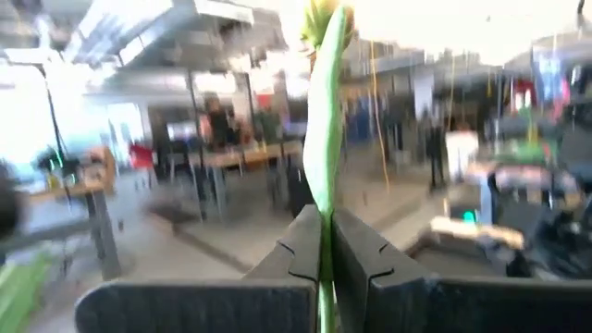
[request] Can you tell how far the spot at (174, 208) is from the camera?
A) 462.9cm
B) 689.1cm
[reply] A
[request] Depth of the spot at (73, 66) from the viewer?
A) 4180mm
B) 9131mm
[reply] A
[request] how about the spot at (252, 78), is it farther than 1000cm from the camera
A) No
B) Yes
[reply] A
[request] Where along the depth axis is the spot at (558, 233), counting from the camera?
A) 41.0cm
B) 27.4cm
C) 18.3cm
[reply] B
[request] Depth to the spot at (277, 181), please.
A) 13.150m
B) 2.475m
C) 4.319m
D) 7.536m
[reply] C
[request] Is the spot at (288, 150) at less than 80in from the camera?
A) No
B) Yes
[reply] A
